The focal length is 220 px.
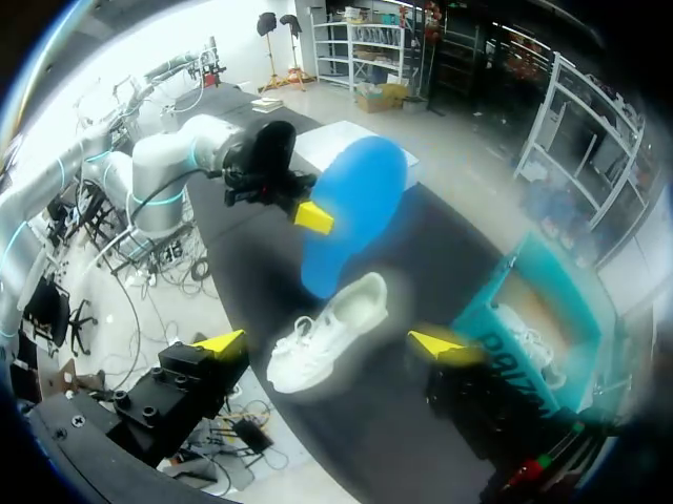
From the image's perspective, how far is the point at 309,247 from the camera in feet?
0.91

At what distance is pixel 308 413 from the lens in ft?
1.18

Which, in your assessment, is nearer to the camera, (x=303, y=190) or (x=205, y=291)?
(x=303, y=190)

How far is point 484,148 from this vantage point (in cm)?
222.8

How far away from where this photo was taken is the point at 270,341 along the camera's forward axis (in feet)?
1.45

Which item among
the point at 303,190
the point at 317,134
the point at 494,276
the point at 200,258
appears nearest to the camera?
the point at 303,190

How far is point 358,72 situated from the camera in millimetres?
3231

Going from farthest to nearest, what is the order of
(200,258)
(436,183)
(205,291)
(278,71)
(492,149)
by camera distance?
(278,71)
(492,149)
(436,183)
(200,258)
(205,291)

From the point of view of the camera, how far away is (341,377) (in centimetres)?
39.6

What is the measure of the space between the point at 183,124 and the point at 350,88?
3.24 m

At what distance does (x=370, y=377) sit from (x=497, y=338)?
0.26 meters

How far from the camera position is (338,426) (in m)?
0.34

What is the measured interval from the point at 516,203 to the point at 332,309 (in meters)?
2.45

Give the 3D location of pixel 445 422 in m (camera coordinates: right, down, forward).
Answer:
(0.241, 0.352, 0.316)

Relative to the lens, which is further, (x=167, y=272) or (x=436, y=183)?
(x=436, y=183)

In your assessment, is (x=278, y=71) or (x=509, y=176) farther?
(x=278, y=71)

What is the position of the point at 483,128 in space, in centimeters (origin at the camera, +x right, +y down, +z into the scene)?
(254.2, -208.7, 258.3)

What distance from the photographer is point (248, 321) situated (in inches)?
18.47

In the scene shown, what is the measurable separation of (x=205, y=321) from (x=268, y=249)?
3.377 feet

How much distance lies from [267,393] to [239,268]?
12.57 inches

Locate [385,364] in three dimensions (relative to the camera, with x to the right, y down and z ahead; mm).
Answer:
(113, 225, 403)

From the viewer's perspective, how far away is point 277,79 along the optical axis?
3634 mm

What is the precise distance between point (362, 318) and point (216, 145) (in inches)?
15.22
